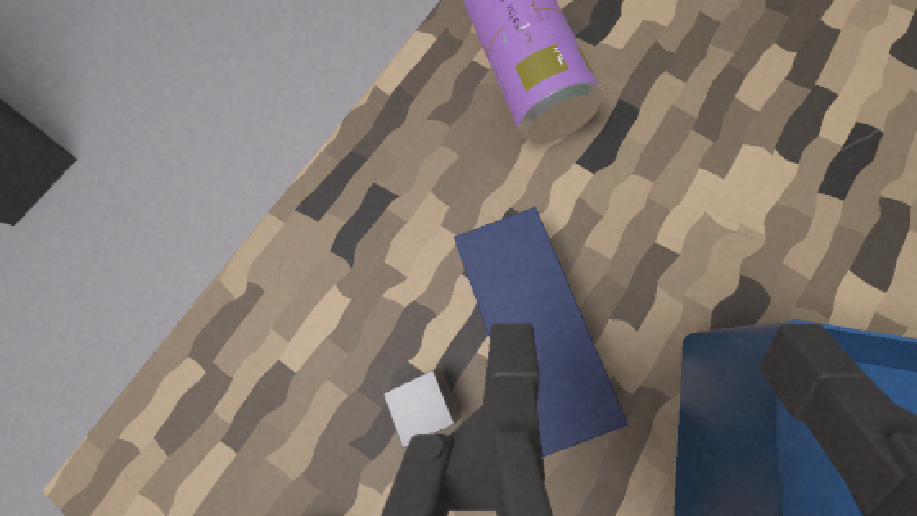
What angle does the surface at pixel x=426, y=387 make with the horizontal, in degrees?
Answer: 0 degrees
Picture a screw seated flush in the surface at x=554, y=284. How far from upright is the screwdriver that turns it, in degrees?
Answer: 0 degrees
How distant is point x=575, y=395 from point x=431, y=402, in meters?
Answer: 0.07 m
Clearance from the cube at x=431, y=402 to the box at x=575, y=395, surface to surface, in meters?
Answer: 0.03 m
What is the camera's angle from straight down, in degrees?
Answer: 14 degrees
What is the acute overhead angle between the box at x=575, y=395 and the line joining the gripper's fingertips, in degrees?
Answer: 70 degrees
